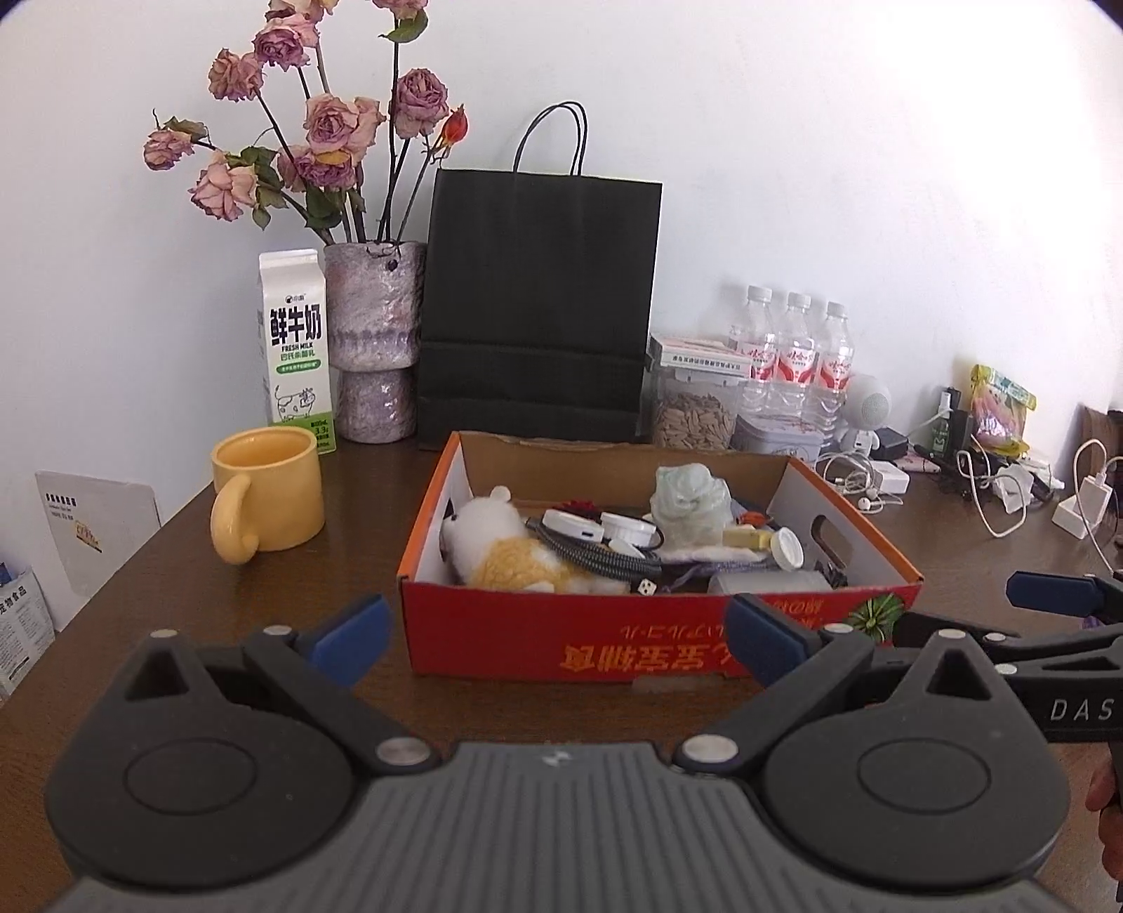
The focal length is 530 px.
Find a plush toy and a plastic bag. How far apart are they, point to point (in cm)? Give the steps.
Plush toy: pixel (493, 553), depth ≈ 31.4 cm
Plastic bag: pixel (692, 502), depth ≈ 37.6 cm
Offset across the image ≈ 14.0 cm
Depth offset = 37.6 - 31.4 = 6.2 cm
Straight-line distance = sqrt(offset across the image^2 + depth offset^2) = sqrt(14.0^2 + 6.2^2) = 15.3 cm
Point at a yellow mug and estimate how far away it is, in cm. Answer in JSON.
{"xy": [267, 470], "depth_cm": 35.5}
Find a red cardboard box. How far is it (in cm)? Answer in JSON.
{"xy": [465, 632], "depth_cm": 27.0}
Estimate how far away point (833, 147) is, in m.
0.573
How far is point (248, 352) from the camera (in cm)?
66.1
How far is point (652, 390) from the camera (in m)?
0.621
